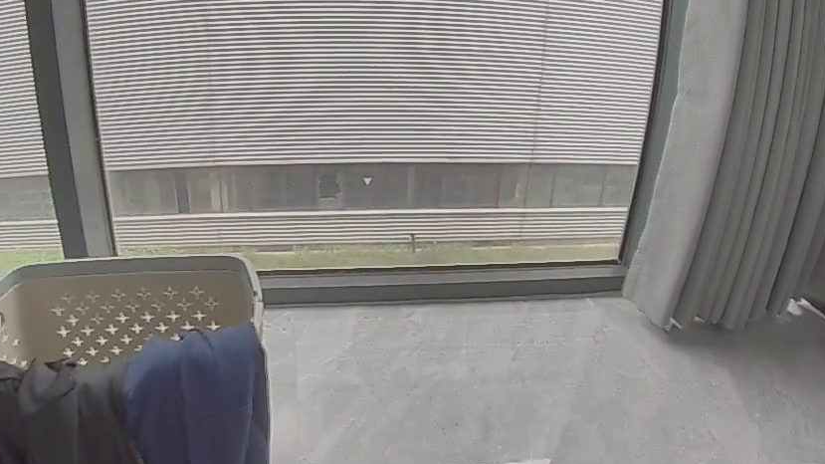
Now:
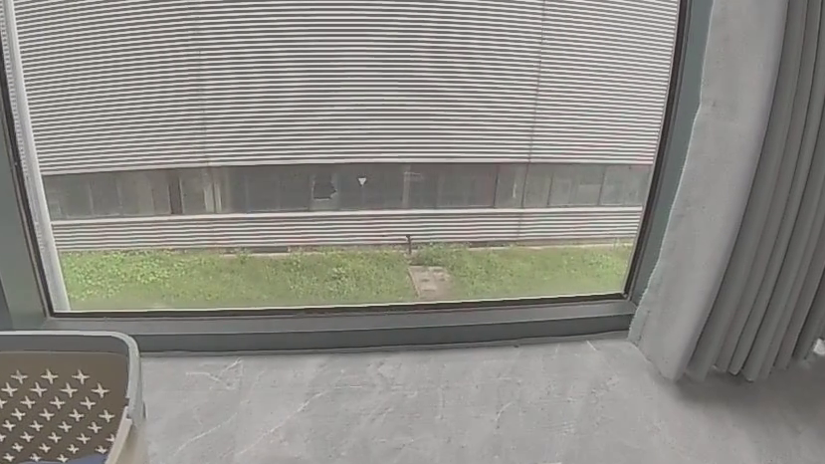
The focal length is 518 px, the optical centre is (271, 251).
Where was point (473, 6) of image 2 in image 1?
[487, 12]
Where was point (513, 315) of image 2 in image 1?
[522, 275]
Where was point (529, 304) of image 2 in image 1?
[536, 266]
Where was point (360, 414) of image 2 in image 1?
[398, 350]
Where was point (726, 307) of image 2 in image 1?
[704, 262]
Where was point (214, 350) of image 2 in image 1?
[267, 304]
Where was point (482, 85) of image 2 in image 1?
[495, 77]
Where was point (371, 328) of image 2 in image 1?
[402, 283]
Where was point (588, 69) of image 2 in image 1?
[584, 64]
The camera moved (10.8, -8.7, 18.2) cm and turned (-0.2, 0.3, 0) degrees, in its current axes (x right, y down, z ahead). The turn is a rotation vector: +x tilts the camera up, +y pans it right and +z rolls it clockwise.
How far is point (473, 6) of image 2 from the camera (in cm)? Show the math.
In image 1: (487, 12)
Lens distortion: too large to triangulate
Depth by eye ≈ 89.5 cm
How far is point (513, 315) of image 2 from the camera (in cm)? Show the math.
In image 1: (522, 275)
Lens distortion: too large to triangulate
Depth by eye ≈ 112.1 cm
